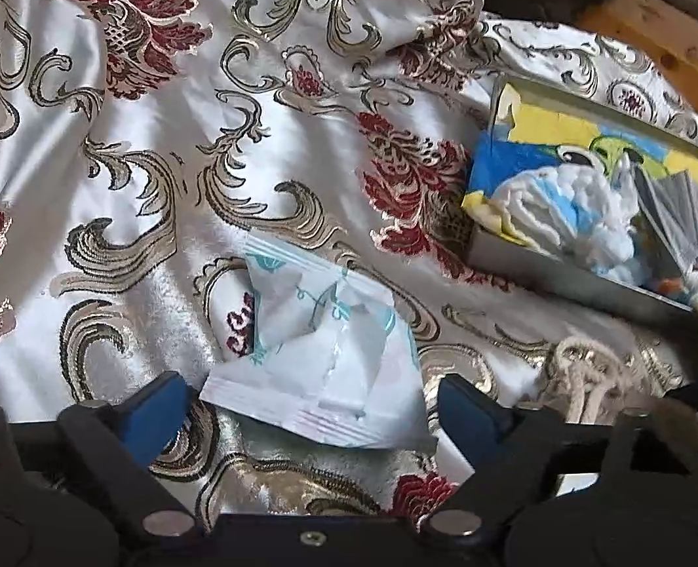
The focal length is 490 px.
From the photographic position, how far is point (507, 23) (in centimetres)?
62.7

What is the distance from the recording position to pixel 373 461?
166 mm

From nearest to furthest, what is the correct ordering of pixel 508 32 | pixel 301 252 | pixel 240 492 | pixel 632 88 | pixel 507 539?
pixel 507 539
pixel 240 492
pixel 301 252
pixel 632 88
pixel 508 32

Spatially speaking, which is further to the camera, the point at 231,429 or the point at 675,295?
the point at 675,295

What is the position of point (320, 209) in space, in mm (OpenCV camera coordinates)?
(-16, -41, 271)

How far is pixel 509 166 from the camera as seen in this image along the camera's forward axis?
0.367 m

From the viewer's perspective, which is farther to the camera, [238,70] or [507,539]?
[238,70]

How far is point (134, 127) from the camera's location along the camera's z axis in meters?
0.249

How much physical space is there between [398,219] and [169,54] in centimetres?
21.5

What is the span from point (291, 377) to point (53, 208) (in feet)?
0.392

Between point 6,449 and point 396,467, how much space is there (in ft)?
0.433

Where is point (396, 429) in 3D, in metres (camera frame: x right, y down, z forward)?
(0.016, 0.047, 0.154)

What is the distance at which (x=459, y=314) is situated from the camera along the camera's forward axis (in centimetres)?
26.0

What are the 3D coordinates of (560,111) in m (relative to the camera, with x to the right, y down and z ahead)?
(0.227, -0.180, 0.464)

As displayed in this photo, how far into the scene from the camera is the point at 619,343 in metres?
0.286

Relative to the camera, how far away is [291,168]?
0.953 feet

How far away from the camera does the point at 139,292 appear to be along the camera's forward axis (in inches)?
6.73

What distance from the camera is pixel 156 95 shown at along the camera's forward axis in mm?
291

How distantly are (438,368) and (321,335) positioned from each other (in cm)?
7.6

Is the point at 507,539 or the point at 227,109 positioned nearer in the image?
the point at 507,539

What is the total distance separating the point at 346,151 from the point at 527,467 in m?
0.283

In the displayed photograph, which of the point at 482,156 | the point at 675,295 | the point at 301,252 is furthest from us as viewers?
the point at 482,156

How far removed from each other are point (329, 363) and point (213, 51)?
1.015ft
